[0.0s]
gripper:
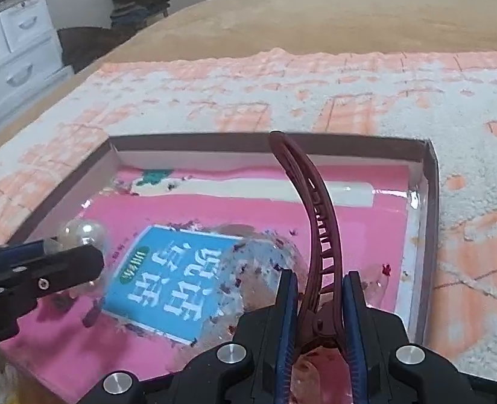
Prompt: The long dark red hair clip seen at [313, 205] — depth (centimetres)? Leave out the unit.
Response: 13.8

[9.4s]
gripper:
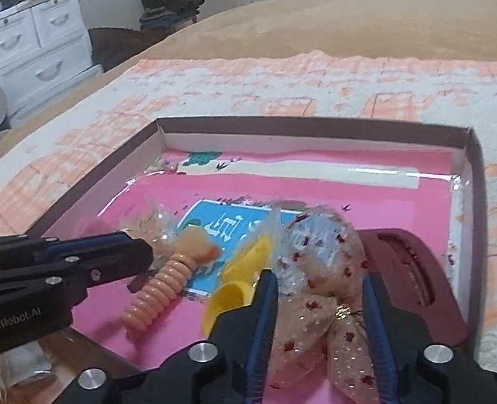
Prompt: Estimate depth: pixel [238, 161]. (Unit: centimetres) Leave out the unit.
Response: 33.2

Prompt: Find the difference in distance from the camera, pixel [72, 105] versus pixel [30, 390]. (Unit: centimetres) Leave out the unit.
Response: 48.9

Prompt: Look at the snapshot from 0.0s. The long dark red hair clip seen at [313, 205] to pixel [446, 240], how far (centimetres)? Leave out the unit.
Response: 11.3

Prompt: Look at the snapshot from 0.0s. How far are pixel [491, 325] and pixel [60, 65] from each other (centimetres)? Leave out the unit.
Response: 179.0

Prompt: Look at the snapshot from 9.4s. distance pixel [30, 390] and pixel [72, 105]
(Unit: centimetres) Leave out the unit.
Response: 61.4

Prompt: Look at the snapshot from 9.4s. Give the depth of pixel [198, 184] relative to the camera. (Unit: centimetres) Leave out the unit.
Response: 31.8

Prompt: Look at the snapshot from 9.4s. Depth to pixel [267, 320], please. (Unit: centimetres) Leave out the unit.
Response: 10.1

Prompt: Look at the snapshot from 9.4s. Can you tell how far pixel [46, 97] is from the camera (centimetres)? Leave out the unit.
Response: 136.7

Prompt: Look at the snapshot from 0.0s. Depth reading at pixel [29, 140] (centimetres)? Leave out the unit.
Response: 52.8

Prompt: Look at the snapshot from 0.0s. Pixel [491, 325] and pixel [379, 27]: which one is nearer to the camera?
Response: pixel [491, 325]

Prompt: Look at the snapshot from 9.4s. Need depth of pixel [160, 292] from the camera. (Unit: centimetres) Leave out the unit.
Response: 20.8

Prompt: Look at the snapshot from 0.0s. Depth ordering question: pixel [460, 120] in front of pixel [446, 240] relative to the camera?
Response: no

